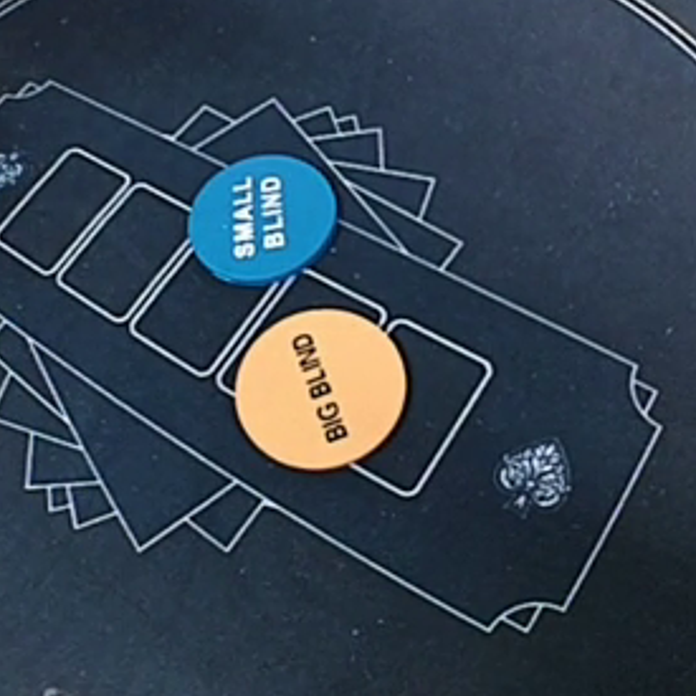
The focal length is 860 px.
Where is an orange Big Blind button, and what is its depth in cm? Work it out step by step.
Location: (322, 383)
Edges: (236, 389), (406, 389)
Size in pixels = 406 - 236 = 170 px
Physical size ≈ 4.9 cm
Depth = focal length · physical size / size in pixels = 860 · 4.9 / 170 = 24.8 cm
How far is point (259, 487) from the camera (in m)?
0.230
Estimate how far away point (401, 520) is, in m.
0.224
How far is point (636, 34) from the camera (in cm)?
31.0
